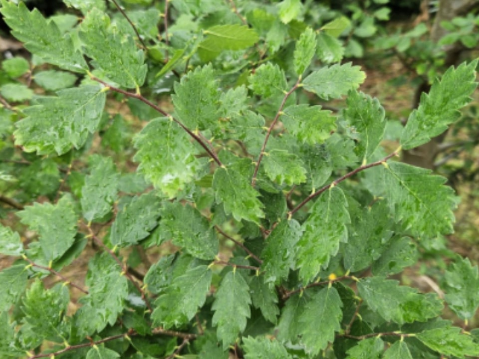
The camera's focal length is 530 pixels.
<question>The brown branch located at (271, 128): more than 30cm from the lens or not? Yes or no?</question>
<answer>No</answer>
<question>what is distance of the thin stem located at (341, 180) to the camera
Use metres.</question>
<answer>0.256m</answer>
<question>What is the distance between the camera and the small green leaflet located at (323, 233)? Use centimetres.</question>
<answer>24.2cm</answer>
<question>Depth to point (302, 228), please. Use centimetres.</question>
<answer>25.1cm</answer>
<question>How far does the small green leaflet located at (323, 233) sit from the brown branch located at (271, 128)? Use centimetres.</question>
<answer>5.7cm</answer>
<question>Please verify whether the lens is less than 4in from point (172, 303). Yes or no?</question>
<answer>No</answer>
